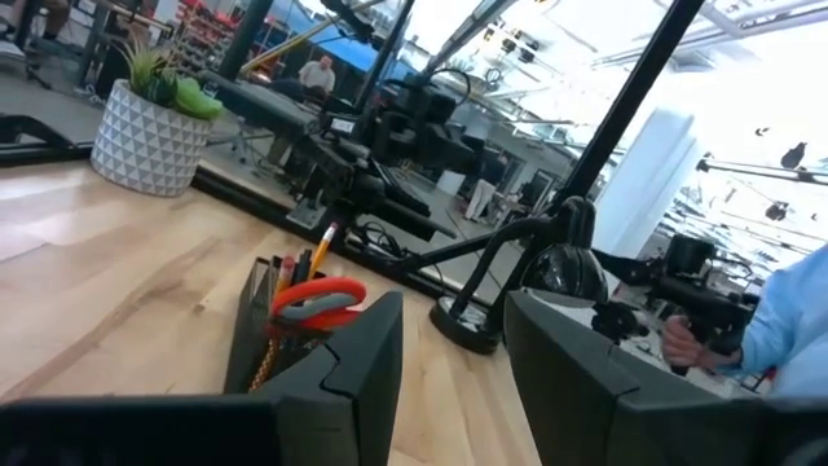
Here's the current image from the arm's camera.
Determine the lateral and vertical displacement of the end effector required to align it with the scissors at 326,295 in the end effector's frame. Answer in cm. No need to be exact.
Left 7 cm, down 8 cm
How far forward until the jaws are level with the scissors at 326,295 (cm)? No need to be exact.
16 cm
